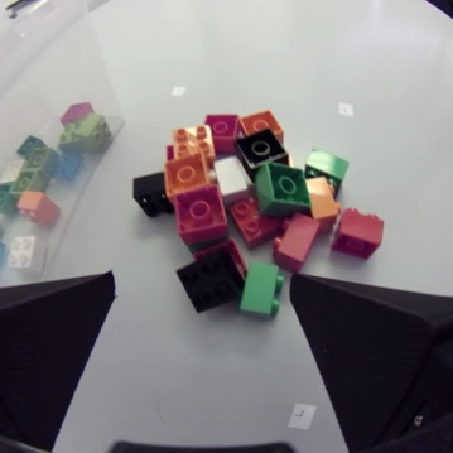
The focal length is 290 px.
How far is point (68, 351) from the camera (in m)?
0.068
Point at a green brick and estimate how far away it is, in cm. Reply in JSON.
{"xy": [261, 290], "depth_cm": 16.7}
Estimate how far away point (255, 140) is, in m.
0.218
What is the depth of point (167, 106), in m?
0.318
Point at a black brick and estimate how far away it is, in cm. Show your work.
Location: (211, 282)
Edge pixels: (188, 296), (236, 269)
Size in the image = √((236 - 188)² + (296 - 269)²) = 55 px
Physical size ≈ 3.5 cm
Distance = focal length × physical size / size in the image = 290 × 3.5 / 55 = 18.5 cm
